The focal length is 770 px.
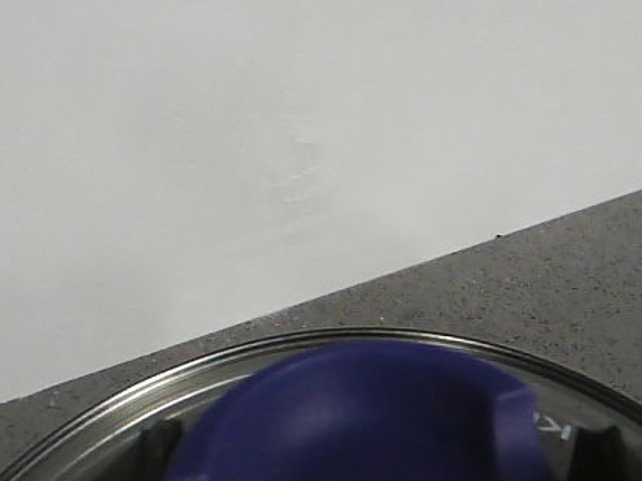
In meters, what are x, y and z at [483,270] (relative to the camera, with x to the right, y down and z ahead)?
(0.098, 0.018, 0.455)

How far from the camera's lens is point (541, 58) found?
1.406ft

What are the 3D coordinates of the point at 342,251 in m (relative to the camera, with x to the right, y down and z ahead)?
(0.012, 0.006, 0.437)

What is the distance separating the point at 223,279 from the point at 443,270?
0.434ft

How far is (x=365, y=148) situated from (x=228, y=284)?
102 millimetres

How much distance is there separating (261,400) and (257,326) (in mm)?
322

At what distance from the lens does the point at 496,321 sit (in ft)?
1.370

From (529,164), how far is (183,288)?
0.223 meters

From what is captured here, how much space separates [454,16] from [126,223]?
0.191m

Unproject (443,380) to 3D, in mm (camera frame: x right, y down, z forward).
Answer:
(16, 19, 102)

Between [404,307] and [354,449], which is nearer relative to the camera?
[354,449]

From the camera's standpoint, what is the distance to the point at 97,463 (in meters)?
0.097

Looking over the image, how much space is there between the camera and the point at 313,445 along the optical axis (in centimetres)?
10.1

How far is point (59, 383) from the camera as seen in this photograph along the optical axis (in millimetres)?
395

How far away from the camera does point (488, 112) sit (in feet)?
1.419

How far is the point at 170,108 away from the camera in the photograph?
1.142 feet

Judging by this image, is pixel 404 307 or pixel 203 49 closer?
pixel 203 49

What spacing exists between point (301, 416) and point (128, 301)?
0.303 metres

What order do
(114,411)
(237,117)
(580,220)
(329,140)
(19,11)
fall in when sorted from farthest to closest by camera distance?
(580,220), (329,140), (237,117), (19,11), (114,411)

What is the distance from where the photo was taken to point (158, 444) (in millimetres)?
108

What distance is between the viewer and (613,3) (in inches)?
16.99

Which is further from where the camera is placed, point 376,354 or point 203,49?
point 203,49

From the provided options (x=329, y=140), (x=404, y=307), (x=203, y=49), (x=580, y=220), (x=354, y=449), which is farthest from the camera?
(x=580, y=220)
